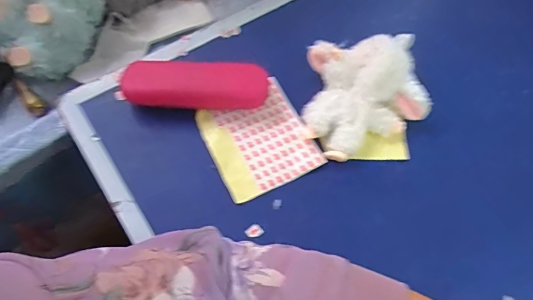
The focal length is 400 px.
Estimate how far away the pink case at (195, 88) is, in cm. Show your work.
Endpoints: (119, 83), (268, 87)
Actual span ≈ 15.8 cm
Apparent span = √((268 - 119)² + (87 - 83)²) = 149 px
Distance from the camera = focal length × actual span / apparent span = 400 × 15.8 / 149 = 42.4 cm
